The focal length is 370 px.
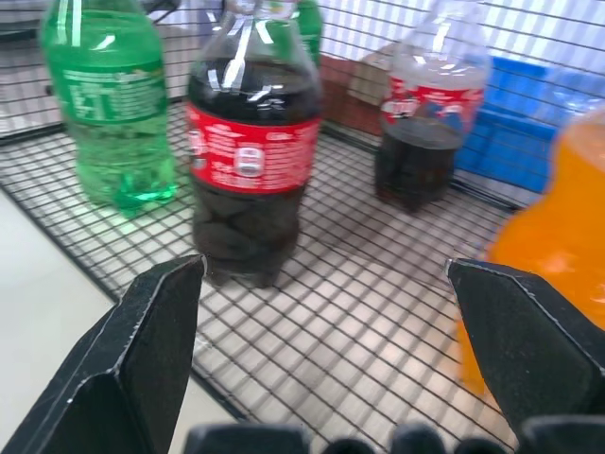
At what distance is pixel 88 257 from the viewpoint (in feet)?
0.740

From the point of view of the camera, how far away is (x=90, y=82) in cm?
20.8

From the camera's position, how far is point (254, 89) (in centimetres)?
16.1

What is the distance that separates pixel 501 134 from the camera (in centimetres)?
32.3

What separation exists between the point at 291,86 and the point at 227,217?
0.074m

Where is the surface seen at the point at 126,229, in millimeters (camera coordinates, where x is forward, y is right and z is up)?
(249, -116, -1)

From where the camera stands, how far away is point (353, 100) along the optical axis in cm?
39.1

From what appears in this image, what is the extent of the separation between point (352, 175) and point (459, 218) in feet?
0.327

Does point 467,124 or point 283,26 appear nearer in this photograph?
point 283,26

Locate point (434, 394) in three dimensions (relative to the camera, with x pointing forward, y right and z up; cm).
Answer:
(17.8, 6.5, -8.0)

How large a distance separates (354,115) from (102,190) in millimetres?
258

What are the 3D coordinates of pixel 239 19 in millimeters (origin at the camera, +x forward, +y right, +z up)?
(158, -25, 89)

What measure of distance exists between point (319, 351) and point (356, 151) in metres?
0.241

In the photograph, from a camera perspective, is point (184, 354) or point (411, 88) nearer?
point (184, 354)

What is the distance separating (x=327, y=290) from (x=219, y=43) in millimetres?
144

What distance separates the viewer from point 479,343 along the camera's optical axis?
0.285ft

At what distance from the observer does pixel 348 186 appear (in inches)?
12.76

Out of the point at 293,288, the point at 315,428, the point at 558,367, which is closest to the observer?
the point at 558,367

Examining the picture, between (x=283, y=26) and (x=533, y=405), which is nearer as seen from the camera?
(x=533, y=405)

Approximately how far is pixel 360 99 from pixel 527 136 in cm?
15.9

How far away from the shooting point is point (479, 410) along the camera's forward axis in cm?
17.4

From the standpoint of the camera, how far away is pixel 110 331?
0.206 feet

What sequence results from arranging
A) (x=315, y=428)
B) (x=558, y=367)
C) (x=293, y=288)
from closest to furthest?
1. (x=558, y=367)
2. (x=315, y=428)
3. (x=293, y=288)
